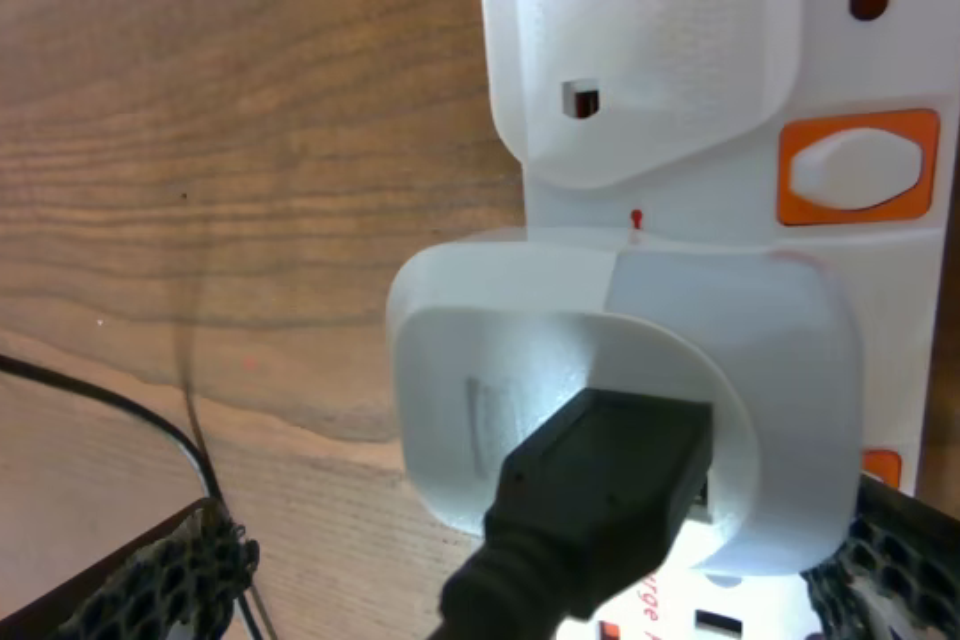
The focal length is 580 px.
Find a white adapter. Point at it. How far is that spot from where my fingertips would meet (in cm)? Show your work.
Where the fingertips would meet: pixel (493, 529), depth ≈ 9.5 cm
White adapter: pixel (726, 130), depth ≈ 8.6 cm
Forward = object depth − fingertip depth = 8.6 − 9.5 = -0.9 cm
Right of the fingertips ≈ 3.5 cm
Down from the fingertips ≈ -6.3 cm
Total distance = √(forward² + right² + down²) = √((-0.9)² + 3.5² + (-6.3)²) = 7.3 cm
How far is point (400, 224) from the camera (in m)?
0.150
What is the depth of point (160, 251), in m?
0.198
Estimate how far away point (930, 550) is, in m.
0.068
